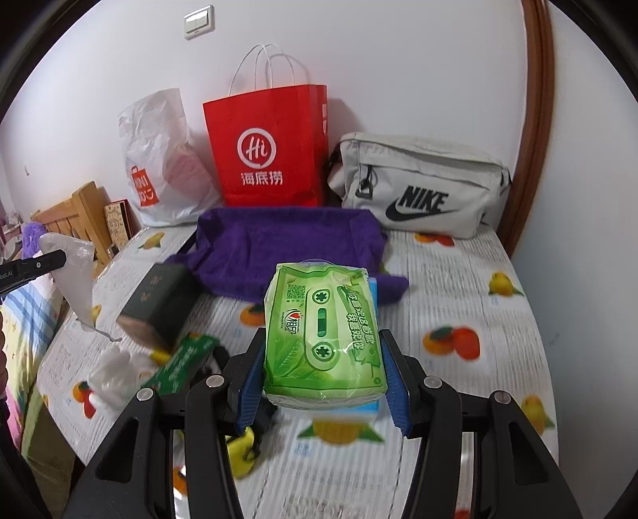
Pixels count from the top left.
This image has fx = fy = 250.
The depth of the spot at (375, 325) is 111 mm.
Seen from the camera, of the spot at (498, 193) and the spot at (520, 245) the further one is the spot at (520, 245).
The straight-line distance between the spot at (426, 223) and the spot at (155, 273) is 477 mm.
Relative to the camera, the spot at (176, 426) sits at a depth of 61 mm.
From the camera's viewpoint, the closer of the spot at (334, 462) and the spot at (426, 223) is the spot at (334, 462).
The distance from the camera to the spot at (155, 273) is 307 mm.
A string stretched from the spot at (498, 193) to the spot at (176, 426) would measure 569 mm.
